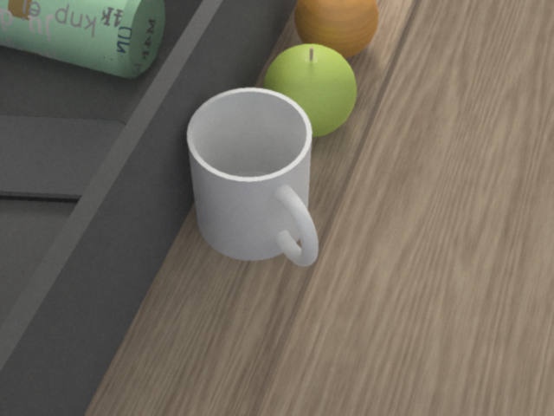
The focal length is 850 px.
Is it the case that the mug at (x=249, y=150) is closer to the camera than the spot at pixel (x=364, y=203)? Answer: Yep.
Is it the case that the spot at pixel (x=414, y=46) is closer to the camera than the spot at pixel (x=257, y=249)? Answer: Nope.
Is it the case that the spot at pixel (x=473, y=61) is closer to the camera than the spot at pixel (x=33, y=194)? Answer: Nope.
i need the depth for the spot at pixel (x=102, y=57)
(Unit: centimetres) Answer: 60.6 cm.
Compute the depth of the spot at pixel (x=274, y=39) in camera coordinates. (Unit: centimetres) Answer: 66.6 cm.
